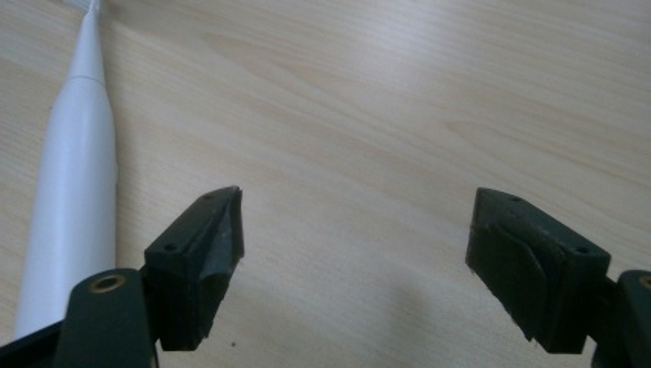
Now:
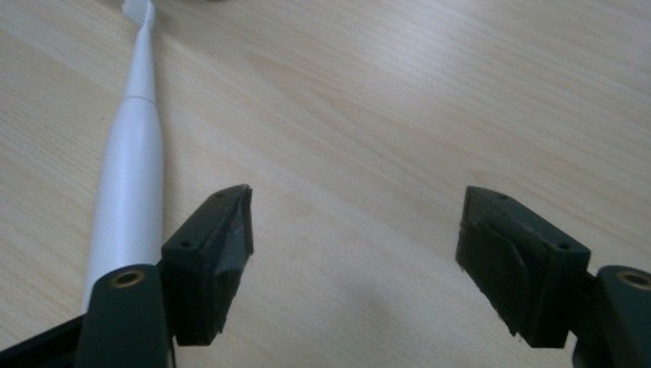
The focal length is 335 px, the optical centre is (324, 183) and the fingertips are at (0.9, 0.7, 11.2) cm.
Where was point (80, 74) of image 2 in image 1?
[24, 67]
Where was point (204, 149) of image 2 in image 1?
[161, 127]
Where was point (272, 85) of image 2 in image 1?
[230, 60]
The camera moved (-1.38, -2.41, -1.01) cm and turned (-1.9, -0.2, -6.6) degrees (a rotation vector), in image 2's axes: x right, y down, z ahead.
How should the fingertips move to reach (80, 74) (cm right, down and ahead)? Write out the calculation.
Same point in image 1: (24, 67)
Lens distortion: small
Corrected for the turn = (24, 67) rotated by (1.9, 0.2, 6.6) degrees = (38, 21)
Parallax in y = 21 − 74 = -53 px
Pixels from centre = 21 − 183 = -162 px
Depth = (focal length × move down − pixels from centre × move ahead) ÷ parallax = (335 × (-2.41) − (-162) × (-1.01)) ÷ (-53) = (-807.35 − 163.62) ÷ (-53) = -970.97 ÷ (-53) = 18.3 cm
Right of the camera ≈ -13.5 cm
Down from the camera ≈ -6.1 cm
From the fingertips = (right, down, depth) − fingertips = (-13.5, -6.1, 18.3) − (0.9, 0.7, 11.2) = (-14.4, -6.8, 7.1) cm
Between the fingers? no
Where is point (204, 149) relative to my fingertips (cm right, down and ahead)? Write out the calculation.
Same point in image 1: (161, 127)
Lens distortion: small
Corrected for the turn = (161, 127) rotated by (1.9, 0.2, 6.6) degrees = (169, 97)
Parallax in y = 97 − 149 = -52 px
Pixels from centre = 97 − 183 = -86 px
Depth = (focal length × move down − pixels from centre × move ahead) ÷ parallax = (335 × (-2.41) − (-86) × (-1.01)) ÷ (-52) = (-807.35 − 86.86) ÷ (-52) = -894.21 ÷ (-52) = 17.2 cm
Right of the camera = (x − centre x) × depth ÷ focal length = (204 − 324) × 17.2 ÷ 335 = -6.2 cm
Down from the camera = (y − centre y) × depth ÷ focal length = (149 − 183) × 17.2 ÷ 335 = -1.7 cm
From the fingertips = (right, down, depth) − fingertips = (-6.2, -1.7, 17.2) − (0.9, 0.7, 11.2) = (-7.1, -2.4, 6.0) cm
Between the fingers? no
